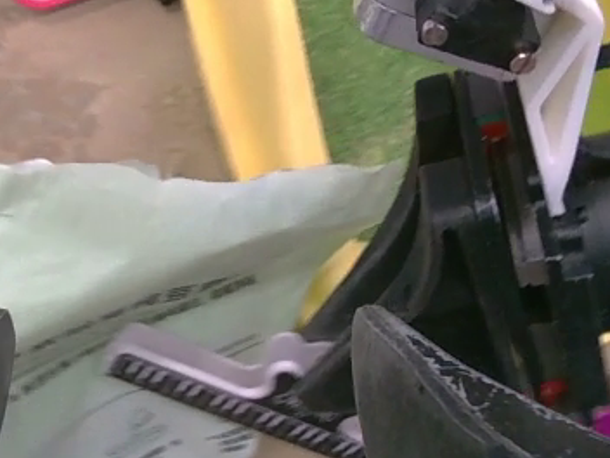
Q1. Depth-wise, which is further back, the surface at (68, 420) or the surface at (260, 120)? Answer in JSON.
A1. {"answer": "surface at (260, 120)"}

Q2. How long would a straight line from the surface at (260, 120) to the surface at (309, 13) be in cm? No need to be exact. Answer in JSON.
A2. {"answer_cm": 21}

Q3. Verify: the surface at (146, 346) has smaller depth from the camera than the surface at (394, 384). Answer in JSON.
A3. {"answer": false}

